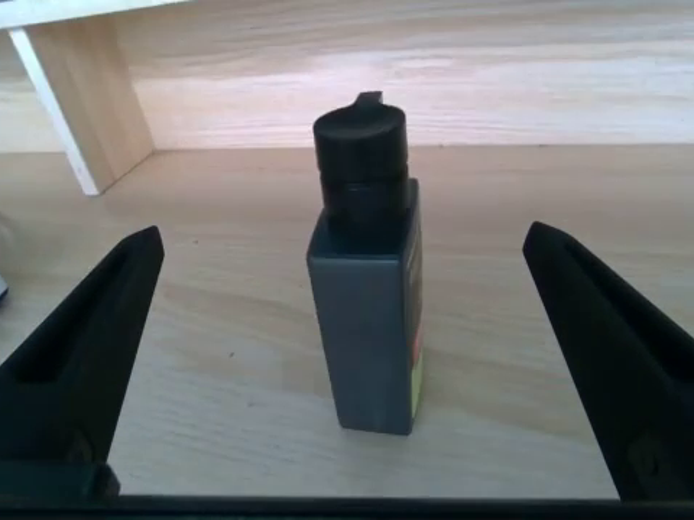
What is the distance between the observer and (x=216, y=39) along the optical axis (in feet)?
1.391

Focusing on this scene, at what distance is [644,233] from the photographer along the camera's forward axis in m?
0.307

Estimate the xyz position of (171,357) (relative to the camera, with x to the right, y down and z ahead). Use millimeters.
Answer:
(-97, 54, 258)

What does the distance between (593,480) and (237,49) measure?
1.346 feet

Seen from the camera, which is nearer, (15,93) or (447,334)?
(447,334)

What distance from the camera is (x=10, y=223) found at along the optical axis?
1.380 feet

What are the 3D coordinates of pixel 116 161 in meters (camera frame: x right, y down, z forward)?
(-0.227, -0.098, 0.456)

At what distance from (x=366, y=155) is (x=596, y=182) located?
0.915 feet

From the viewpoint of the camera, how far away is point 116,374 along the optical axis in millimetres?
88

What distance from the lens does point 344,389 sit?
0.641 ft

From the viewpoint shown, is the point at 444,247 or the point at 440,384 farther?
the point at 444,247

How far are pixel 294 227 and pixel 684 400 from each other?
11.65 inches

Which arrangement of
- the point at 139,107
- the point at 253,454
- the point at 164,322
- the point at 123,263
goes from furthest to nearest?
the point at 139,107 → the point at 164,322 → the point at 253,454 → the point at 123,263

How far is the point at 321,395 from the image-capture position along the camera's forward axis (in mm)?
229

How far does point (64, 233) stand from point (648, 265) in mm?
426

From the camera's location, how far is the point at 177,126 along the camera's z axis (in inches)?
19.34

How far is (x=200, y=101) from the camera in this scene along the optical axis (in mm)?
467

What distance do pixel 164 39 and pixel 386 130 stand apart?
38.2 centimetres

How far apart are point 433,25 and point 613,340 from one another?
1.157ft

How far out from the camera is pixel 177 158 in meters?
0.488

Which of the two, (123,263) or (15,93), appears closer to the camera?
(123,263)

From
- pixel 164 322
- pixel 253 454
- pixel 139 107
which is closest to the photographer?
pixel 253 454

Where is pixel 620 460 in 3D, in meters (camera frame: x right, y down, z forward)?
(0.048, 0.035, 0.088)
